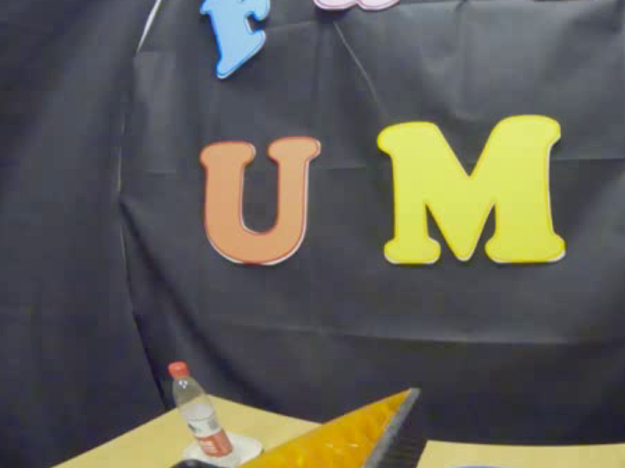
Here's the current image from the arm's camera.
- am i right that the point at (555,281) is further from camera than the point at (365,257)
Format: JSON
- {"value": false}
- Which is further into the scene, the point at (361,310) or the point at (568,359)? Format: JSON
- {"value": "point at (361,310)"}
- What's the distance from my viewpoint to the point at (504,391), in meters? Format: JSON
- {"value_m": 0.751}
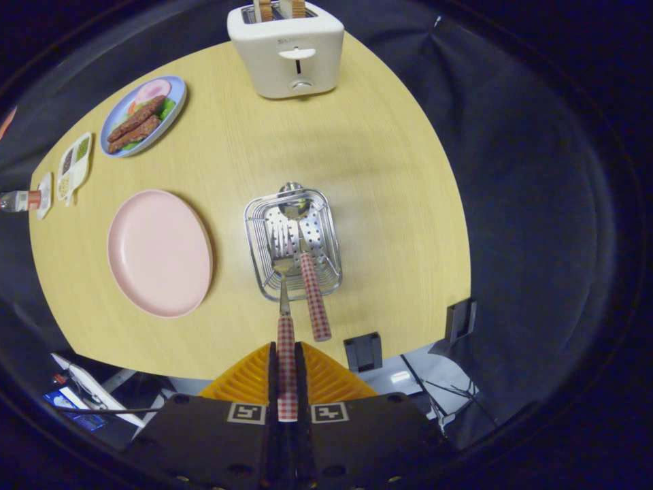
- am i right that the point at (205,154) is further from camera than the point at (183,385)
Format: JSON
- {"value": false}
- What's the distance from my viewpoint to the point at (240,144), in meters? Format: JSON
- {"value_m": 0.262}
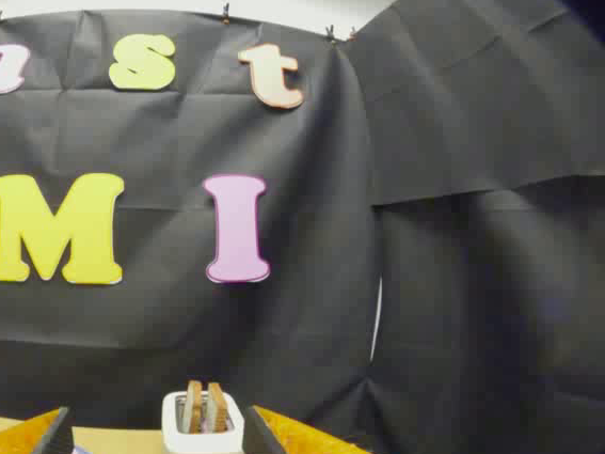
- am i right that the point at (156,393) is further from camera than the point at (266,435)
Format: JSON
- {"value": true}
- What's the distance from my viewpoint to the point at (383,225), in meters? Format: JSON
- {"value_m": 1.013}
